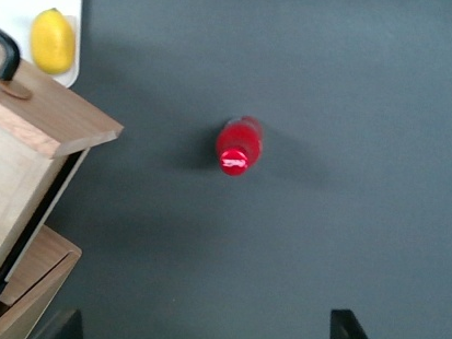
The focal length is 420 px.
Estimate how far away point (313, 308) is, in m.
0.654
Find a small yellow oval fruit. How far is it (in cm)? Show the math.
Position in the image: (51, 30)
Endpoints: (30, 41), (74, 41)
Apparent span = 74 - 30 = 44 px
True span: about 5.5 cm
Depth = focal length * true span / apparent span = 420 * 5.5 / 44 = 52.5 cm
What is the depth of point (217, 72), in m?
0.575
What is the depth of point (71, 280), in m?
0.672
